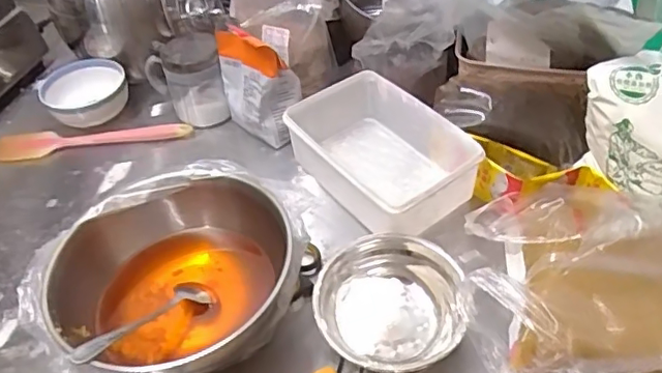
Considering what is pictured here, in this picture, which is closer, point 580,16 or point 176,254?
point 580,16

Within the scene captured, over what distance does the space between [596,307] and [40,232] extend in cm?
60.5

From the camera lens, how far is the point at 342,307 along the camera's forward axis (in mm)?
600

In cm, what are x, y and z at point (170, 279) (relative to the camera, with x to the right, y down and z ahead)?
(-16.4, 9.4, 62.7)

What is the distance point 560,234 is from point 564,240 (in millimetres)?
12

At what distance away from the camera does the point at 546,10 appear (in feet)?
1.900

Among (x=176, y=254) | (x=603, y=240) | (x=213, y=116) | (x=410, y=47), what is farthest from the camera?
(x=213, y=116)

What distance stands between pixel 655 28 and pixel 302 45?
42.1 cm

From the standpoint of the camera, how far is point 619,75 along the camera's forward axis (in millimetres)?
563

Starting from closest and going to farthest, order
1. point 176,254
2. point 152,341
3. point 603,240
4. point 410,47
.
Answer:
point 603,240
point 152,341
point 176,254
point 410,47

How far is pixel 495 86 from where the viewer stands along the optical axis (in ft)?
2.386

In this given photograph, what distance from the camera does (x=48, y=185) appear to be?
75.3cm

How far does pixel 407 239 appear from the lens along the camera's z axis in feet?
1.998

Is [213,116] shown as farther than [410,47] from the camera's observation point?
Yes

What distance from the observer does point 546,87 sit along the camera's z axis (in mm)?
702

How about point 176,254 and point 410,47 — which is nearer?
point 176,254

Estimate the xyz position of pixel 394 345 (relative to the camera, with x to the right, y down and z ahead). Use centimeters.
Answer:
(6.3, 15.5, 58.0)

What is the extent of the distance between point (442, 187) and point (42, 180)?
0.491 meters

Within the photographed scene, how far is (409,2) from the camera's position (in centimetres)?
72.0

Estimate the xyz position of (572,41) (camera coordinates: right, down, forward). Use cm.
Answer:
(28.3, -16.9, 66.0)

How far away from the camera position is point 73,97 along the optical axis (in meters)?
0.844

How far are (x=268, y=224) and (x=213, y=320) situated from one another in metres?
0.111

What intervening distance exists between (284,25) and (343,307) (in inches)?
14.26
